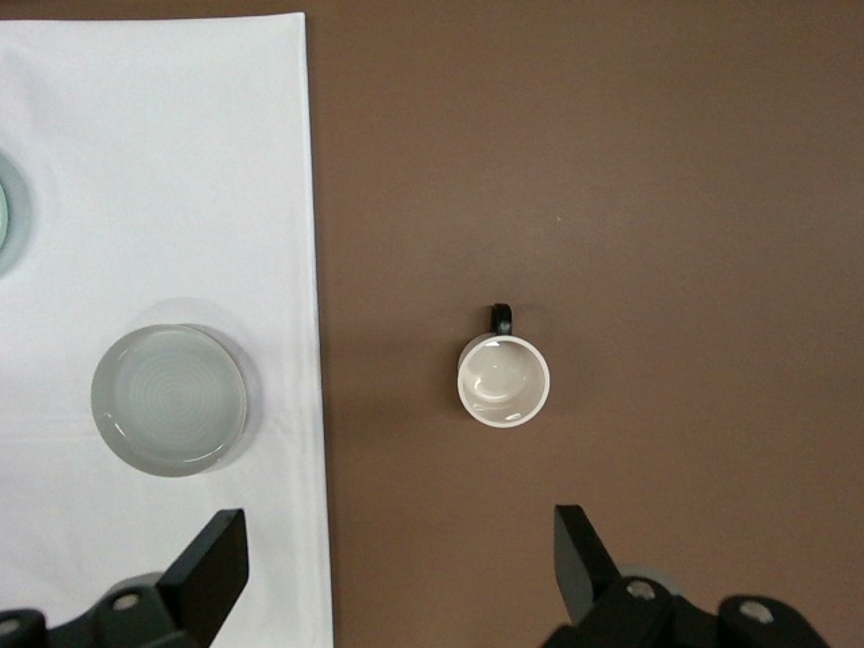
Q1. Could you tell me whether the gray plate would fit into a gap 8 cm wide? Yes or no?
A1. No

Q2. camera to the mug distance pls
A2. 61.6 cm

